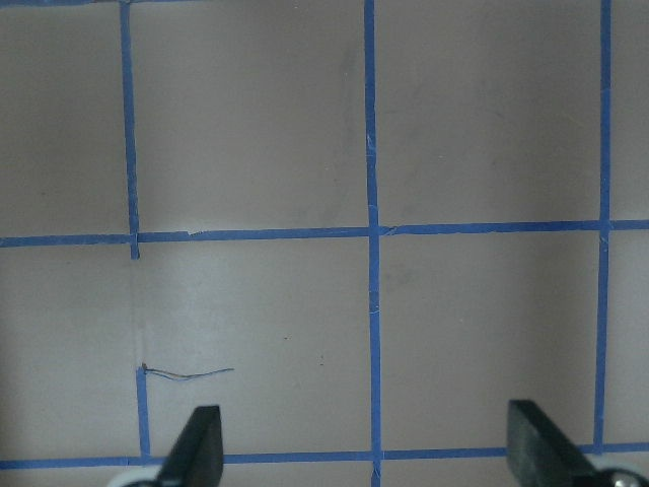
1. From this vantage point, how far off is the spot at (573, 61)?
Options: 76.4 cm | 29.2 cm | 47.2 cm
47.2 cm
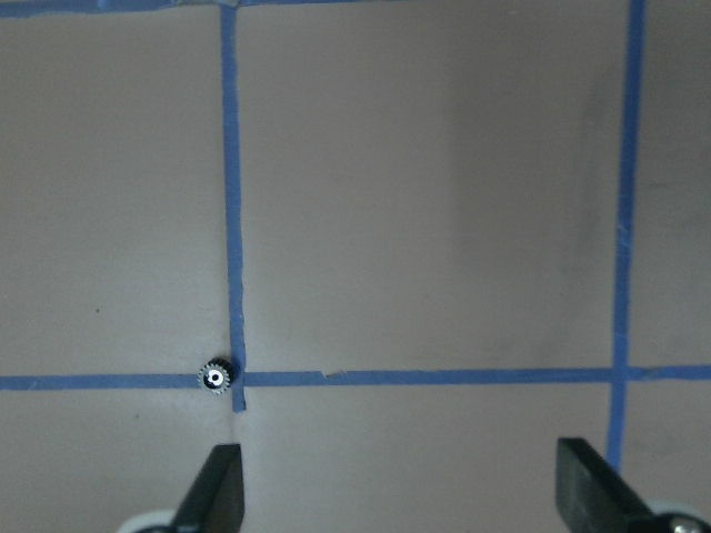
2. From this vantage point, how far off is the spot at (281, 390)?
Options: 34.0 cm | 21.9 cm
34.0 cm
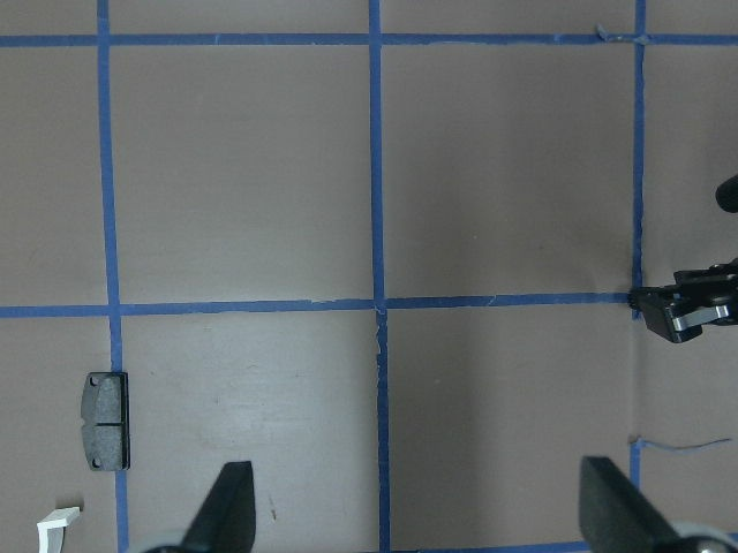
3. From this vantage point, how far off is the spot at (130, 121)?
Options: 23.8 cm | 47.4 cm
47.4 cm
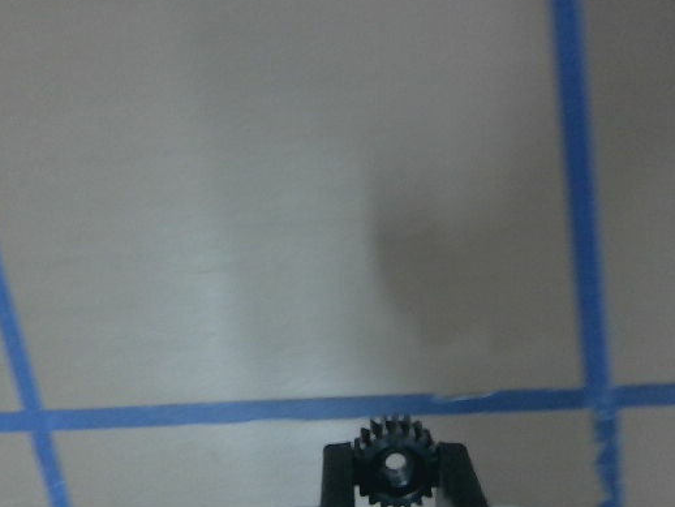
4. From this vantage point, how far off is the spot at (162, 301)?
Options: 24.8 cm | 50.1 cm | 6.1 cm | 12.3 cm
24.8 cm
